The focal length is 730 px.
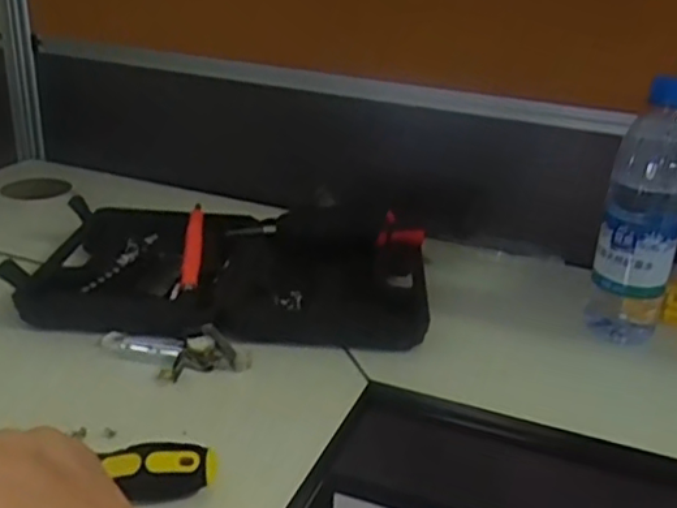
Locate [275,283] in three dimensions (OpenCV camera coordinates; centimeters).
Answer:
(-5.6, 2.6, 65.4)

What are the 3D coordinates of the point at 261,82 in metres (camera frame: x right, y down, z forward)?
(-0.085, -0.189, 0.810)

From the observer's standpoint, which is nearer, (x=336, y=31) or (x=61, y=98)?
(x=336, y=31)

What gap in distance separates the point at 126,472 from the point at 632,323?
431mm

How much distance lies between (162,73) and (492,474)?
585 mm

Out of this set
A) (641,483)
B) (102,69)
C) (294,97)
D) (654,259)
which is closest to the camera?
(641,483)

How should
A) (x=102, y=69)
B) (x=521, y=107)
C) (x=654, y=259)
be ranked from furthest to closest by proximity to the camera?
(x=102, y=69) > (x=521, y=107) > (x=654, y=259)

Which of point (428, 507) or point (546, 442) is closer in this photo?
point (546, 442)

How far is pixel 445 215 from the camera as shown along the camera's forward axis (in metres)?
0.786

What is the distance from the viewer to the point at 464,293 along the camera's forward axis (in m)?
0.691

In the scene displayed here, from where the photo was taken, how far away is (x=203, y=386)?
0.545 meters

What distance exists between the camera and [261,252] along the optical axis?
696 mm

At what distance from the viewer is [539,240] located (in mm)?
741

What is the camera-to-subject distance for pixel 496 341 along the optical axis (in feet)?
2.020

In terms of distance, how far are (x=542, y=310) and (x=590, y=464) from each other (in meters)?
0.197

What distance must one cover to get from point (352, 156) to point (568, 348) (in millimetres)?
317

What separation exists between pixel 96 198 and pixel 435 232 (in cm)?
42.6

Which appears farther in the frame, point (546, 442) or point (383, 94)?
point (383, 94)

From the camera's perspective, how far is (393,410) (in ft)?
1.858

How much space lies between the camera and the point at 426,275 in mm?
716

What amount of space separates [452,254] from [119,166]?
46.7 centimetres

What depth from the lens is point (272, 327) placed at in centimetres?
62.0

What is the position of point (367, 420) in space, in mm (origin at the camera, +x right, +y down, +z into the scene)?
(24, 135, 591)
